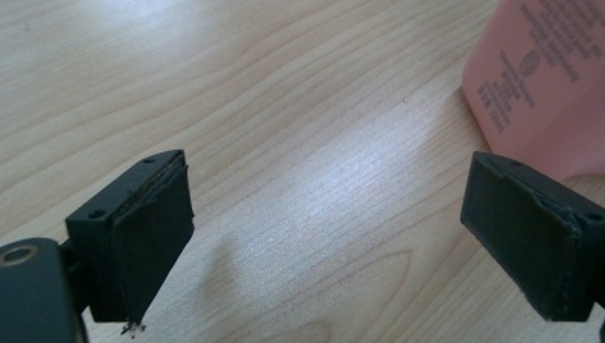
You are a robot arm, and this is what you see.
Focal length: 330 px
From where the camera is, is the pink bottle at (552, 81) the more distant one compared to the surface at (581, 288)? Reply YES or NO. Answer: YES
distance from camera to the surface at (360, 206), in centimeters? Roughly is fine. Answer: The camera is 13 cm from the surface at (360, 206).
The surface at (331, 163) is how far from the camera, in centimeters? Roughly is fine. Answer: It's about 14 cm away.
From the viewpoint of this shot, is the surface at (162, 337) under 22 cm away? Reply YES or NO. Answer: YES
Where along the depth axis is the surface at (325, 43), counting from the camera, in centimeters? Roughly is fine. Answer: That's 17 cm.
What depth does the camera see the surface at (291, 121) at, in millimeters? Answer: 150 mm from the camera.
